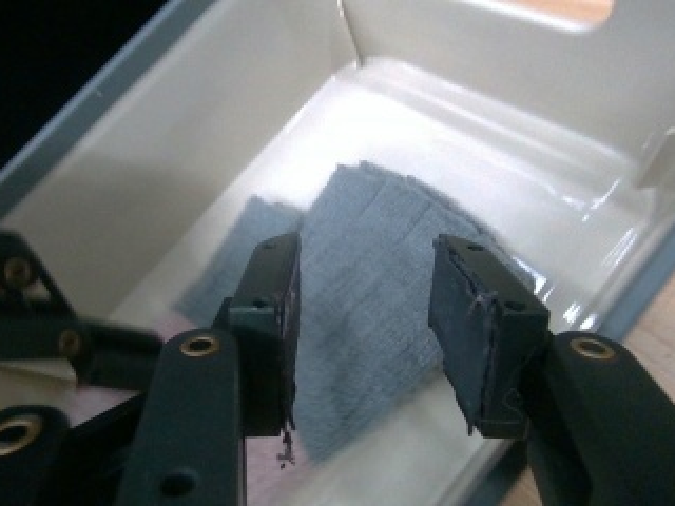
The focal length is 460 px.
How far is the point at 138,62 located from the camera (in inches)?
7.23

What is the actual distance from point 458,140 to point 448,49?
0.042m

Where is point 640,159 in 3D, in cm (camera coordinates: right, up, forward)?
(11.9, 3.7, 18.3)

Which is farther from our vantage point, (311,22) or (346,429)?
(311,22)

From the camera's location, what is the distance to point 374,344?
0.543ft

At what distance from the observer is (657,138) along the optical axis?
0.169 metres

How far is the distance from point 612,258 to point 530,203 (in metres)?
0.037

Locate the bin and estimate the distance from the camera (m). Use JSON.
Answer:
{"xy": [467, 64], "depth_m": 0.213}

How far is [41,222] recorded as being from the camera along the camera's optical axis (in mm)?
187

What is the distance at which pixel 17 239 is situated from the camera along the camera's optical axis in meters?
0.088

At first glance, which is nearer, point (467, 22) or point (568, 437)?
point (568, 437)

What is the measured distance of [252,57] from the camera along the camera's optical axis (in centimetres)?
21.8

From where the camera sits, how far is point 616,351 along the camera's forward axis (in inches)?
2.79

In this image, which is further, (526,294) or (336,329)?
(336,329)

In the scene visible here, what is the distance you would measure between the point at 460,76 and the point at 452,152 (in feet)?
0.126

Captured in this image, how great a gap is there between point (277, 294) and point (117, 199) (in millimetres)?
158

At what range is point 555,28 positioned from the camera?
0.555ft

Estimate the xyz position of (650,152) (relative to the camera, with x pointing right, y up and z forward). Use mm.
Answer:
(118, 38, 176)
